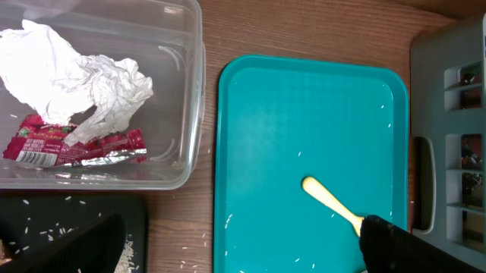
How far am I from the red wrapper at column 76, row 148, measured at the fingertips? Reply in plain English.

The red wrapper at column 76, row 148 sits 250 millimeters from the gripper's fingertips.

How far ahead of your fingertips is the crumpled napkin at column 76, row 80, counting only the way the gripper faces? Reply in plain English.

The crumpled napkin at column 76, row 80 lies ahead of the gripper tips, along the gripper axis, by 199 millimeters.

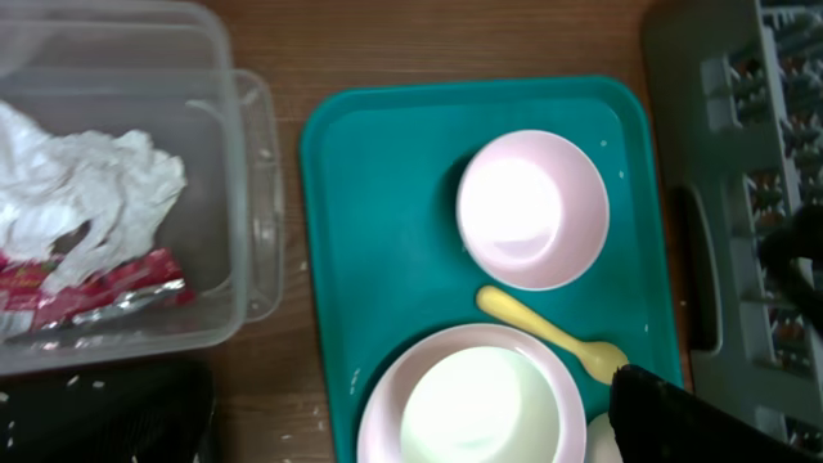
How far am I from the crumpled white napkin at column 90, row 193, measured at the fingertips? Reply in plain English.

The crumpled white napkin at column 90, row 193 sits 280 millimeters from the gripper's fingertips.

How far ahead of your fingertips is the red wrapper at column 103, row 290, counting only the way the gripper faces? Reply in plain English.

The red wrapper at column 103, row 290 lies ahead of the gripper tips, along the gripper axis, by 152 millimeters.

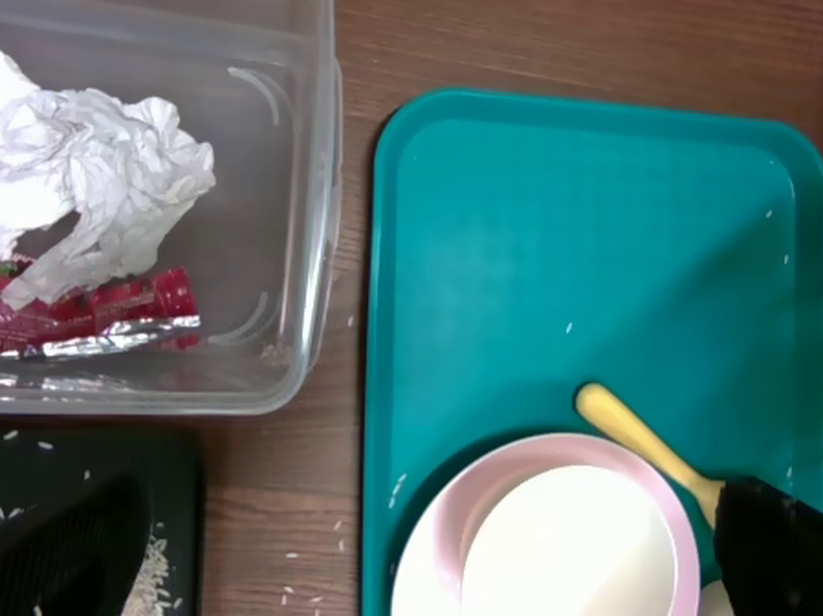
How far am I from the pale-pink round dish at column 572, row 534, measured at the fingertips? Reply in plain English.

The pale-pink round dish at column 572, row 534 sits 295 millimeters from the gripper's fingertips.

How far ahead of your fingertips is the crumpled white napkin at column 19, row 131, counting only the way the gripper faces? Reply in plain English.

The crumpled white napkin at column 19, row 131 lies ahead of the gripper tips, along the gripper axis, by 203 millimeters.

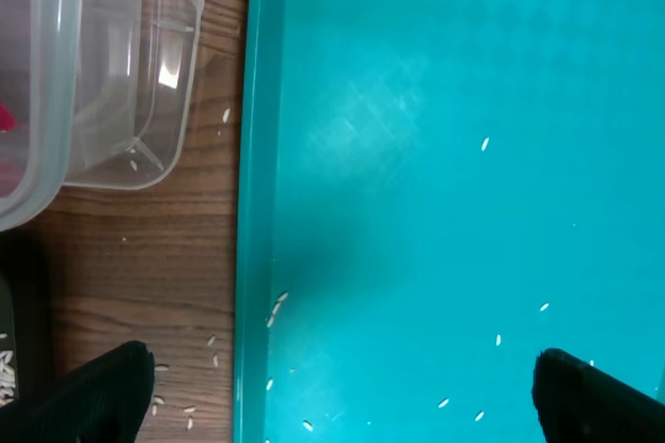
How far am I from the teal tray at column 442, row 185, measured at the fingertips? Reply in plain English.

The teal tray at column 442, row 185 sits 138 millimeters from the gripper's fingertips.

